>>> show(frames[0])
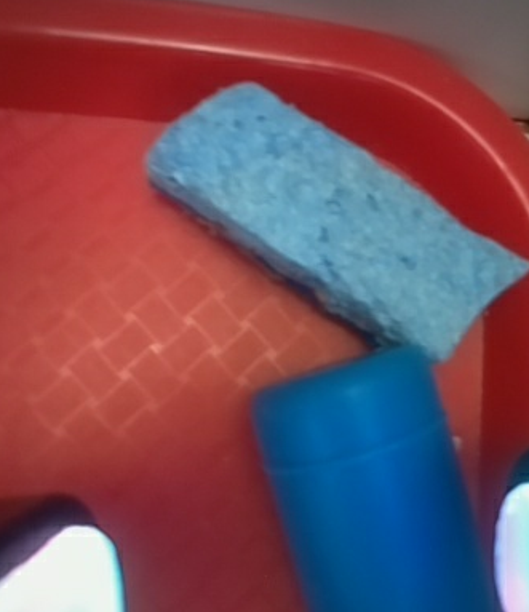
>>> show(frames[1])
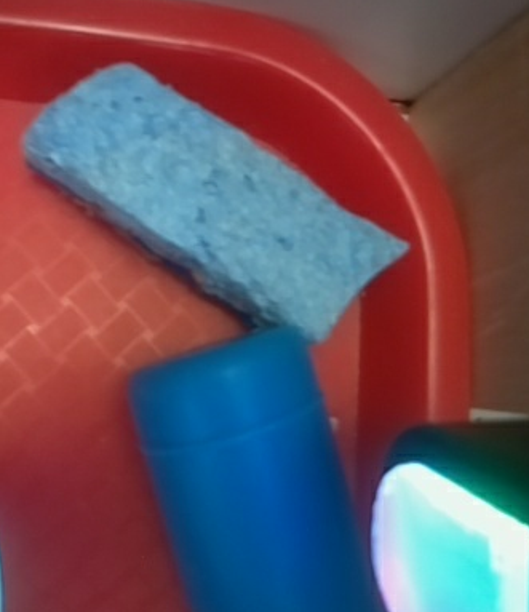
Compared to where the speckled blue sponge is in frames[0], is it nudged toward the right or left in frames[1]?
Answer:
left
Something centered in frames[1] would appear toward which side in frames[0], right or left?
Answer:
right
